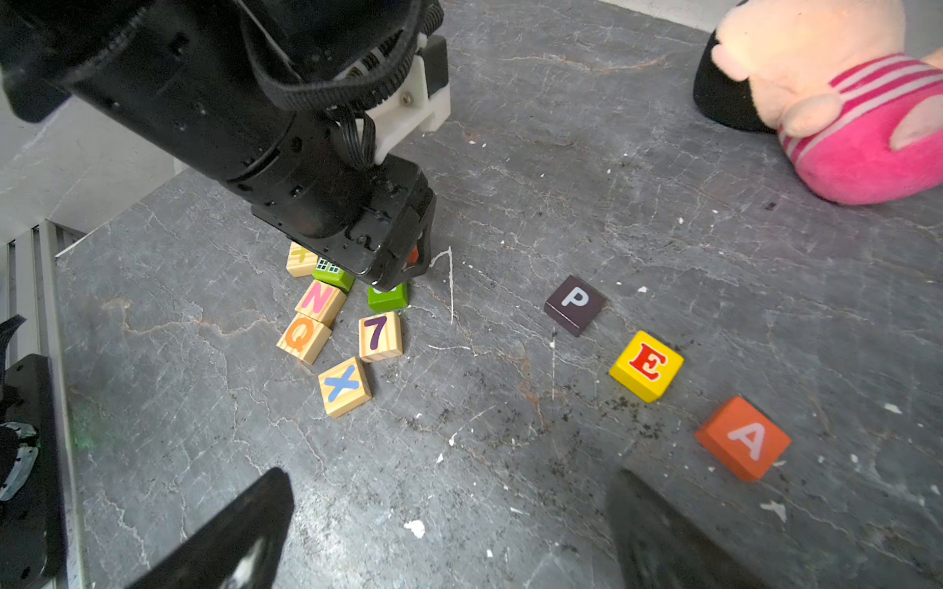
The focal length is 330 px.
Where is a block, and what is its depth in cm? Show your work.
Location: (738, 434)
Endpoints: (722, 463), (764, 415)
Apparent size = sqrt((764 - 722)^2 + (463 - 415)^2) = 64 px
Physical size ≈ 3.4 cm
Distance from the camera = focal length * physical size / apparent size = 330 * 3.4 / 64 = 17.5 cm
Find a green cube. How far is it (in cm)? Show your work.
Location: (378, 303)
Endpoints: (367, 301), (407, 295)
Apparent size = sqrt((407 - 367)^2 + (301 - 295)^2) = 40 px
Physical size ≈ 3.2 cm
Distance from the camera = focal length * physical size / apparent size = 330 * 3.2 / 40 = 26.4 cm
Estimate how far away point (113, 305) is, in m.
0.334
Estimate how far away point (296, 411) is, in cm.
24.8
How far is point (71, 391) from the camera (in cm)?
29.5
